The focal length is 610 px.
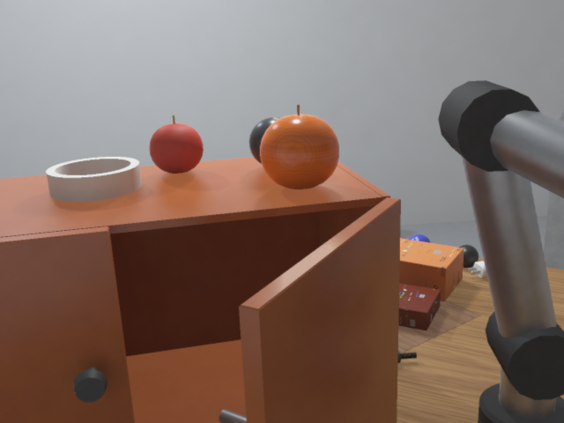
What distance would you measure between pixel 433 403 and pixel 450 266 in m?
0.288

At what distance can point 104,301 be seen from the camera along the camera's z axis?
0.516m

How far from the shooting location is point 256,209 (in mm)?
541

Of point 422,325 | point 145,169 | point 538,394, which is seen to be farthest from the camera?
point 422,325

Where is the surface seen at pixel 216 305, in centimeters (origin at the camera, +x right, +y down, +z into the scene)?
(-8.6, 12.3, 79.6)

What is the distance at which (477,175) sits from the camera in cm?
52.9

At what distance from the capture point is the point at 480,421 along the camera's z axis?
62.0 cm

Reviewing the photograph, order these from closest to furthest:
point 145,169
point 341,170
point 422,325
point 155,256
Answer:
1. point 341,170
2. point 145,169
3. point 155,256
4. point 422,325

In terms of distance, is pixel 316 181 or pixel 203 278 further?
pixel 203 278

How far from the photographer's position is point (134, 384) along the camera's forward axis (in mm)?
725

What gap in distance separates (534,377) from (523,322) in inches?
2.10

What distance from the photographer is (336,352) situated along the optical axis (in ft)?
1.513

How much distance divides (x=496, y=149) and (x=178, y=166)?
0.333 metres

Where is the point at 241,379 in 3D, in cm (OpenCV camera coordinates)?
(-4.9, 20.1, 72.7)

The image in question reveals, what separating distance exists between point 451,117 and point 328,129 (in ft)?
0.378

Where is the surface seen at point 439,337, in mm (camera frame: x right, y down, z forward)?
(212, 170, 817)

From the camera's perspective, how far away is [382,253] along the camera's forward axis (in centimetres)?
52.8

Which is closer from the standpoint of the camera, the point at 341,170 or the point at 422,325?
the point at 341,170

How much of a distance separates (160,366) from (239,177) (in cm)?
27.6

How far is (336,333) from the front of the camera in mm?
457

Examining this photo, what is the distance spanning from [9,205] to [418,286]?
57.9cm

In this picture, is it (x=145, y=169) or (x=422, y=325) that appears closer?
(x=145, y=169)

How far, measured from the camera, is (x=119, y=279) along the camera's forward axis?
75.7 centimetres
